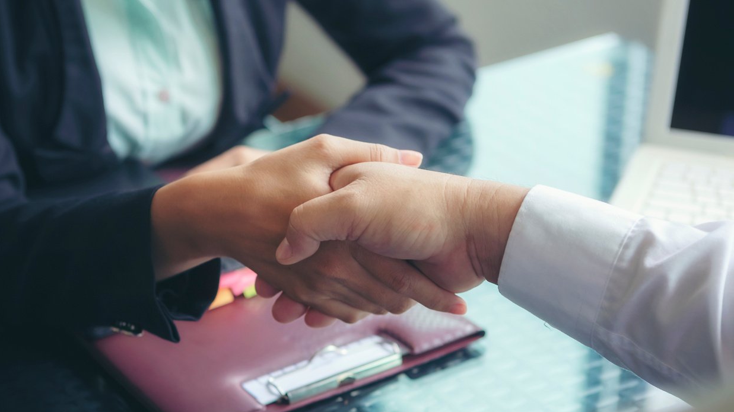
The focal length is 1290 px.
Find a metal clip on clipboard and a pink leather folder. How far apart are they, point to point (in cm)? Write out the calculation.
Metal clip on clipboard: pixel (327, 370), depth ≈ 93.7 cm
Pink leather folder: pixel (262, 351), depth ≈ 96.6 cm
Offset across the image ≈ 4.9 cm
Depth offset = 96.6 − 93.7 = 2.9 cm
Total distance = √(offset across the image² + depth offset²) = √(4.9² + 2.9²) = 5.7 cm
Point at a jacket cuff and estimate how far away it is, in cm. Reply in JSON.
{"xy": [145, 288], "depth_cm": 96.1}
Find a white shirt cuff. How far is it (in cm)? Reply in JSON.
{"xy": [563, 258], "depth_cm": 88.6}
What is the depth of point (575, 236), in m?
0.884
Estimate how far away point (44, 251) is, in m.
1.004
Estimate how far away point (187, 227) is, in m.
0.959
